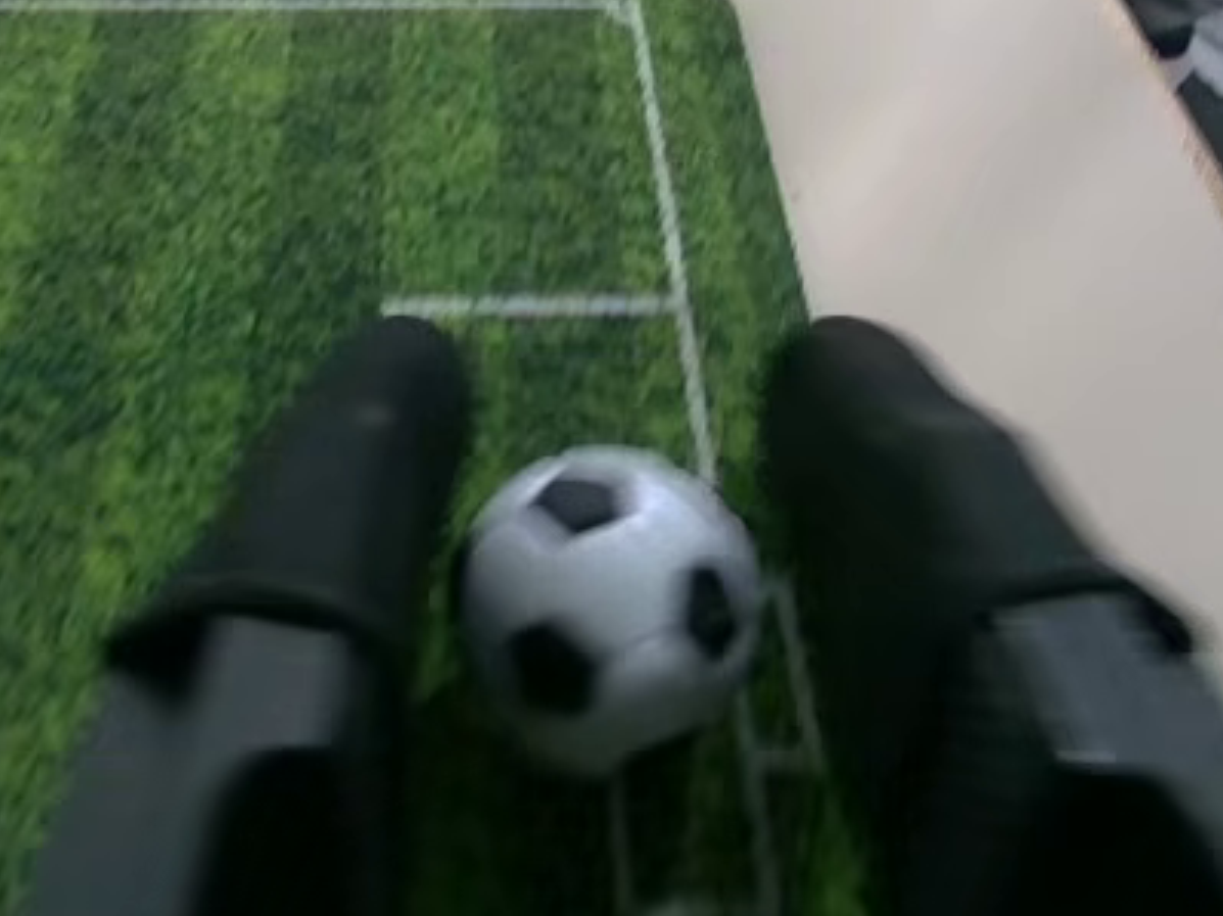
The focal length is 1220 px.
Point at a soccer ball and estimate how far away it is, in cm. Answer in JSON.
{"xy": [605, 598], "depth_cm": 7.9}
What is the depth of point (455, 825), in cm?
9.0
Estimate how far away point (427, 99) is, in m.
0.143
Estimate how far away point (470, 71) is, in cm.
14.7
